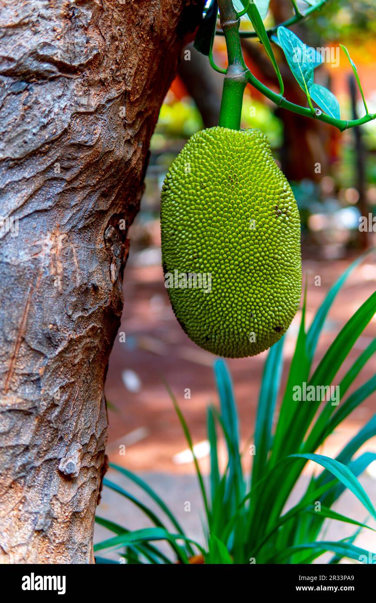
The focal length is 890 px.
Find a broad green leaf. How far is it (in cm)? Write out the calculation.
Position in the image: (266, 409)
Opposite edges: (255, 483), (279, 339)
Apparent size = sqrt((279 - 255)^2 + (483 - 339)^2) = 146 px
True size: about 27.2 cm
Distance from the camera = focal length * true size / apparent size = 890 * 27.2 / 146 = 165.8 cm
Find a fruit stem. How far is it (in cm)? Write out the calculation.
Position in the image: (231, 103)
Opposite edges: (229, 127), (234, 80)
Apparent size = sqrt((234 - 229)^2 + (127 - 80)^2) = 47 px
True size: about 6.7 cm
Distance from the camera = focal length * true size / apparent size = 890 * 6.7 / 47 = 126.9 cm
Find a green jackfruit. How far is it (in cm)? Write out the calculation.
Position in the image: (230, 242)
Opposite edges: (219, 126), (241, 356)
Apparent size = sqrt((241 - 219)^2 + (356 - 126)^2) = 231 px
True size: about 31.4 cm
Distance from the camera = focal length * true size / apparent size = 890 * 31.4 / 231 = 121.0 cm
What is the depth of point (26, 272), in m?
1.079
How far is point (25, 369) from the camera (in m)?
1.084
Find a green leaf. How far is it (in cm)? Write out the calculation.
Position in the image: (288, 401)
Opposite edges: (273, 464), (306, 280)
Apparent size = sqrt((306 - 273)^2 + (464 - 280)^2) = 187 px
True size: about 31.4 cm
Distance from the camera = focal length * true size / apparent size = 890 * 31.4 / 187 = 149.4 cm
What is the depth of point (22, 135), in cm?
108.4
